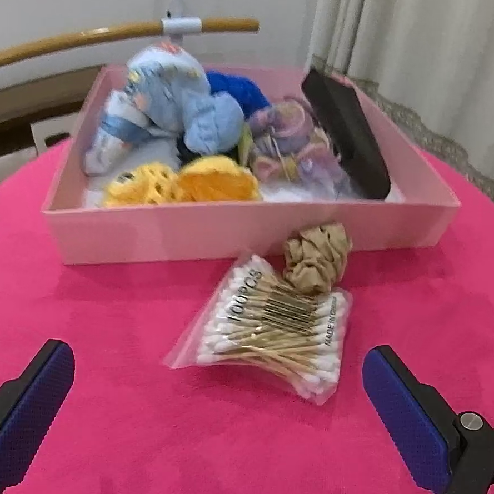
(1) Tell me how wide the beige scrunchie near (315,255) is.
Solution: 3.8 cm
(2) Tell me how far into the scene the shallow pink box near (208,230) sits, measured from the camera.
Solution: 21.3 cm
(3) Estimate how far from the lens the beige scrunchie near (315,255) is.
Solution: 20.0 cm
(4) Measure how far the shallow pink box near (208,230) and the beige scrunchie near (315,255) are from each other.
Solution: 6.6 cm
